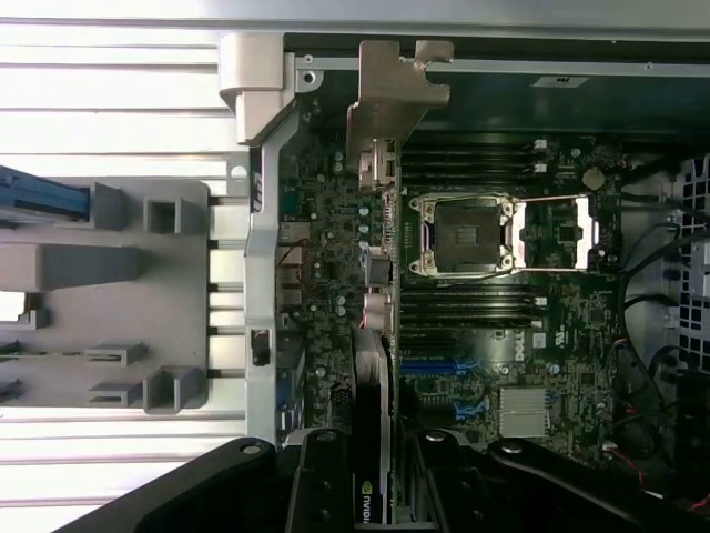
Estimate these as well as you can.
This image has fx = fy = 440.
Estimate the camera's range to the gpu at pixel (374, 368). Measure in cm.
14.0 cm
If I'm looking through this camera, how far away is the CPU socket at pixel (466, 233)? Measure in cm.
38.6 cm
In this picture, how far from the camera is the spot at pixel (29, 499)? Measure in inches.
15.8 in
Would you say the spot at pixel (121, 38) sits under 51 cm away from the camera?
Yes
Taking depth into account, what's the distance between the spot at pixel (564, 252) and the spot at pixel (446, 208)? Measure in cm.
11.5 cm
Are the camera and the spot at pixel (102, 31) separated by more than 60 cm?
No
